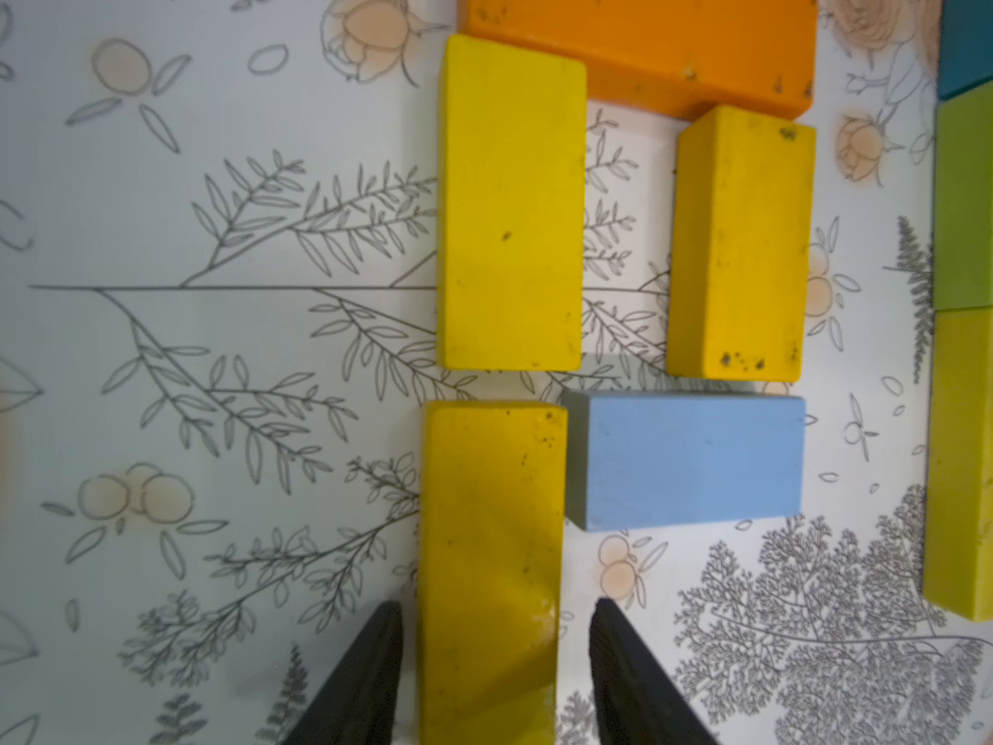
1. What's the gripper-frame vertical offset between the gripper's line and the short yellow block near (739, 268), in cm? Return JSON. Positive means up.
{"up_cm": 6.4}
2. What's the gripper-frame vertical offset between the gripper's line and the light blue block near (671, 458), in cm? Return JSON. Positive means up.
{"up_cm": 2.8}
3. What's the gripper-frame vertical offset between the gripper's line and the long yellow block near (493, 445), in cm? Return JSON. Positive means up.
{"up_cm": 3.8}
4. In the approach direction, what's the distance between the fingertips and the long yellow block near (493, 445), in cm? Return JSON.
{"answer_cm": 0.8}
5. Sideways move to line up with the short yellow block near (739, 268), please. Report lengths in cm. Return JSON. Use signs: + is right.
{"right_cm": 5.8}
6. How far should the end effector advance along its axis to be level with the short yellow block near (739, 268), in cm? Return JSON.
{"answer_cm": 3.8}
